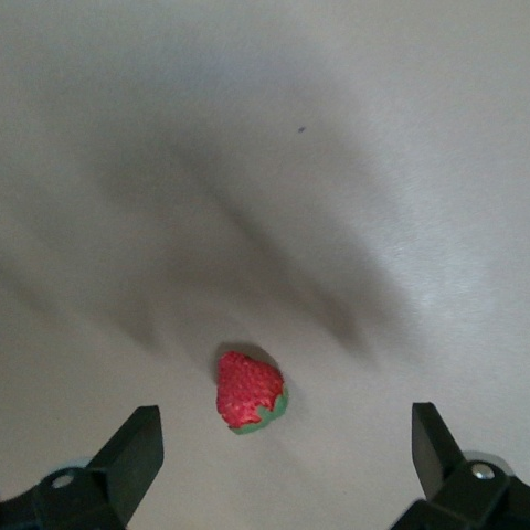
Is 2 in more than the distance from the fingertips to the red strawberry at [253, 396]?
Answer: yes
